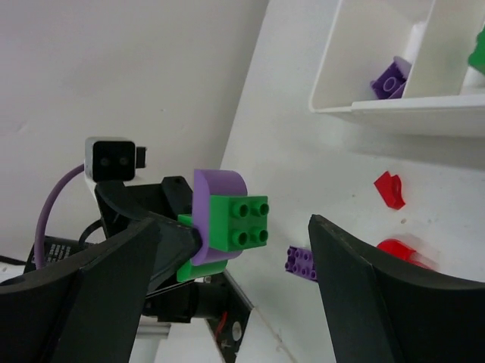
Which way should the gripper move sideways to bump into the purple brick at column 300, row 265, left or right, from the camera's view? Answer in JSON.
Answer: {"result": "right"}
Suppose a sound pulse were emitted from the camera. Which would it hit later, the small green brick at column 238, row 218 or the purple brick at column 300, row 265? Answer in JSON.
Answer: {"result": "the purple brick"}
